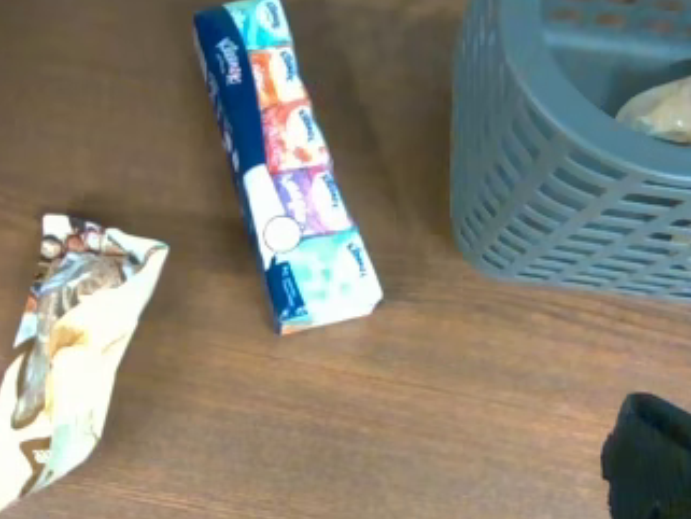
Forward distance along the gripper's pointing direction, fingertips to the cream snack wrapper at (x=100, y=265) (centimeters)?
33.7
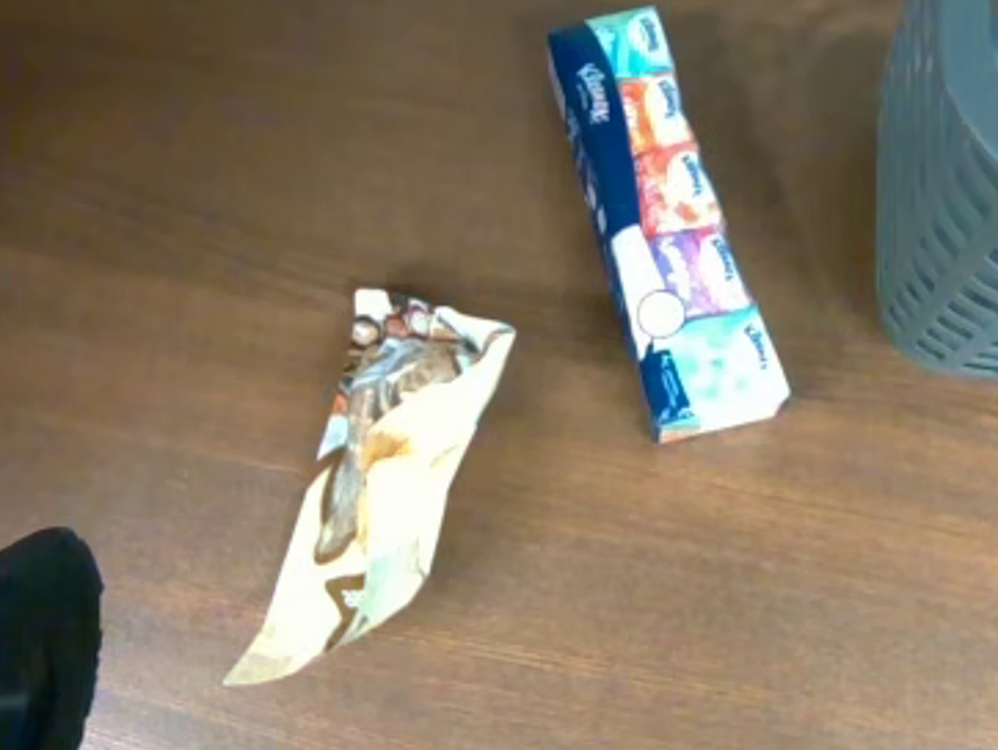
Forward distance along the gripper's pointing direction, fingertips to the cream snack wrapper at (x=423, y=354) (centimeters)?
33.9
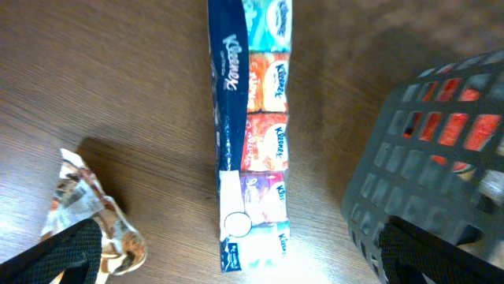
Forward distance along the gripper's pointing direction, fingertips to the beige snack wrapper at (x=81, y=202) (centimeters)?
12.2
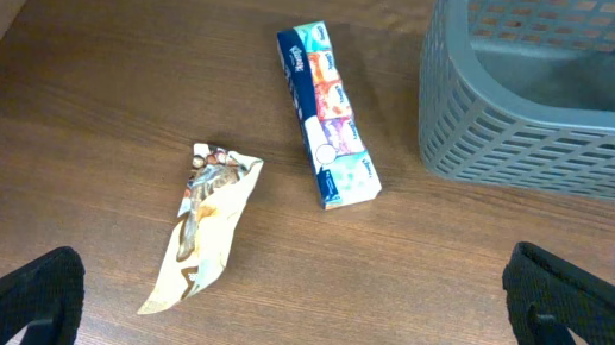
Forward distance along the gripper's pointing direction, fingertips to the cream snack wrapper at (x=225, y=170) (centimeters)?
33.8
